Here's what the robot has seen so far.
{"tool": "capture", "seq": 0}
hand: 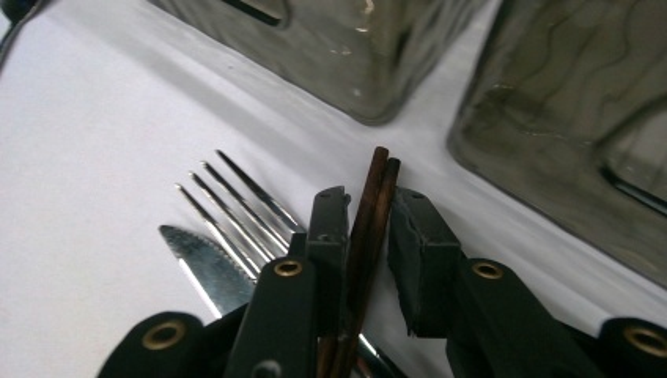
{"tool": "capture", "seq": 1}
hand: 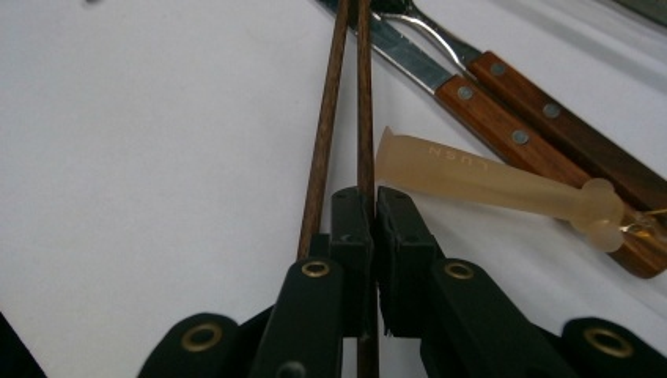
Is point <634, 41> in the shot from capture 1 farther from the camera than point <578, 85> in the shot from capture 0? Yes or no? Yes
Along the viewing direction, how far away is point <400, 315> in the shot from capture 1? 7.5 centimetres
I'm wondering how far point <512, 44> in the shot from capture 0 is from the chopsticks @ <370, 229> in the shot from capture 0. 5.2 centimetres
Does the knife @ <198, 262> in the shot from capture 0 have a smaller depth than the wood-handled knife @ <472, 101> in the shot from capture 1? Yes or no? Yes
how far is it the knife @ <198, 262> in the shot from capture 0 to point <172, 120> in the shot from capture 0 6.1 centimetres
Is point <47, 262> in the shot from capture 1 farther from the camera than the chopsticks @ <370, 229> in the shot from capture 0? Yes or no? Yes
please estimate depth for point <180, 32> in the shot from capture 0 15.7 centimetres
